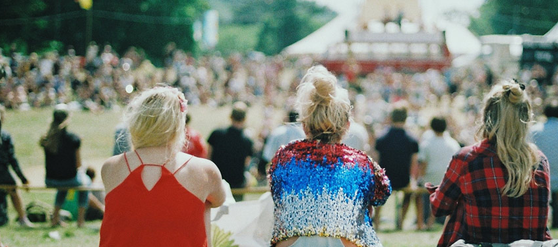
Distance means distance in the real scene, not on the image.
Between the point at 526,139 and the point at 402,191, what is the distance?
4.23 m

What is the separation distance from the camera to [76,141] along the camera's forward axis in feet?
24.9

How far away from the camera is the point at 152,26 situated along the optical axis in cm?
3797

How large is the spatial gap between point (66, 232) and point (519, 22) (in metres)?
49.4

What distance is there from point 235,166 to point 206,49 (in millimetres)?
45234

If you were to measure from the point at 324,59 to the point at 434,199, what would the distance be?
26.6 metres

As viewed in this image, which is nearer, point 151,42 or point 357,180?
point 357,180

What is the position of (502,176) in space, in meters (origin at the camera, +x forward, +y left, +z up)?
(3.23, -1.18, -0.28)

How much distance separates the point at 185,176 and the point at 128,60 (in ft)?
79.6

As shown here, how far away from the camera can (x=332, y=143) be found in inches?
123

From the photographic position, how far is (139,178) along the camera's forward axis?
275cm

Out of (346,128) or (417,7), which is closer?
(346,128)

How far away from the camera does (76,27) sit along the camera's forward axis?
34.7 meters

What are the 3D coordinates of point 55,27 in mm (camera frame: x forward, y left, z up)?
(33255, 11487, 4977)

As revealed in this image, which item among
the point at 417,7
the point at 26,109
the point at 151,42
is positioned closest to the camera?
the point at 26,109

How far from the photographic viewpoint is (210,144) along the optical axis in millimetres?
7582

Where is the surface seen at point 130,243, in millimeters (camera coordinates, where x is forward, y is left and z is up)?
(2767, 632, -515)

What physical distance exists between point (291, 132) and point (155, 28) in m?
32.6

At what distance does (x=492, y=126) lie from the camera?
10.9ft

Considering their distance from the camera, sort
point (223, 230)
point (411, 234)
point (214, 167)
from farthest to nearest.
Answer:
point (411, 234), point (223, 230), point (214, 167)

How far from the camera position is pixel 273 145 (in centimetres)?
718

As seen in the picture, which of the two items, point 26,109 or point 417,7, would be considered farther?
point 417,7

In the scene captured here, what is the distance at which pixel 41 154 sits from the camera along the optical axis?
1483cm
